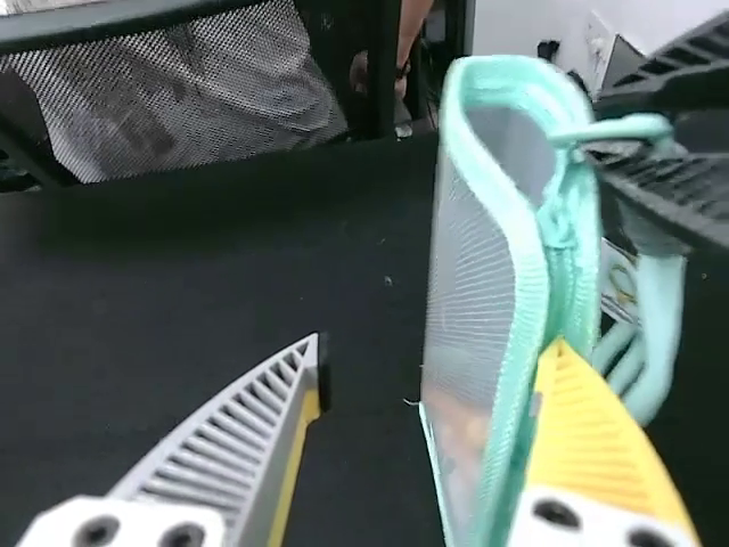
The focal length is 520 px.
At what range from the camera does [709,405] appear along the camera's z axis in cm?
30.4

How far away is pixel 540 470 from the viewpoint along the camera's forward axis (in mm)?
89

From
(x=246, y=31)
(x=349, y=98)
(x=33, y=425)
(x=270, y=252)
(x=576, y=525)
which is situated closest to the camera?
(x=576, y=525)

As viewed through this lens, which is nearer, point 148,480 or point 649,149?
point 148,480

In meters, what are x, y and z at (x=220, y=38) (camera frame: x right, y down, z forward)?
(-0.126, -0.220, 0.498)

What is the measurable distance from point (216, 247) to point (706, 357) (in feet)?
1.164

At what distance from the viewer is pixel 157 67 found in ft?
1.641

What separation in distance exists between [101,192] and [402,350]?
12.99 inches

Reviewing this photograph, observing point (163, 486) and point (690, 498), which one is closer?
point (163, 486)

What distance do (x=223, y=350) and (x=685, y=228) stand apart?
0.310 meters

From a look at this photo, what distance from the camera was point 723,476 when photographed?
0.912 ft

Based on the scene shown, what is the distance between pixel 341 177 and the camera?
46.8cm

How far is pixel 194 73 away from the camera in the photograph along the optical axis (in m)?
0.515

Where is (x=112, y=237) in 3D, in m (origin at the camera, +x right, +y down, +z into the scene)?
(-0.206, -0.026, 0.447)

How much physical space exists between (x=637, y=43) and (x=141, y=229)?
4.428 feet

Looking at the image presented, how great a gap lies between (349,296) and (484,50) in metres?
1.647

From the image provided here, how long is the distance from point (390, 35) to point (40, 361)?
0.451m

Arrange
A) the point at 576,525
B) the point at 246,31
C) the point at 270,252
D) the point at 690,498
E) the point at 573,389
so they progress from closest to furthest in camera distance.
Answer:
the point at 576,525, the point at 573,389, the point at 690,498, the point at 270,252, the point at 246,31

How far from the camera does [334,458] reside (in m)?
0.303

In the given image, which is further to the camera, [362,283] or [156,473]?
[362,283]

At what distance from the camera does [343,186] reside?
460mm

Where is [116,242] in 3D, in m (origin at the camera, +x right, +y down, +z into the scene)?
(-0.200, -0.022, 0.443)

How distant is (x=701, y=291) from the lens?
0.357 metres
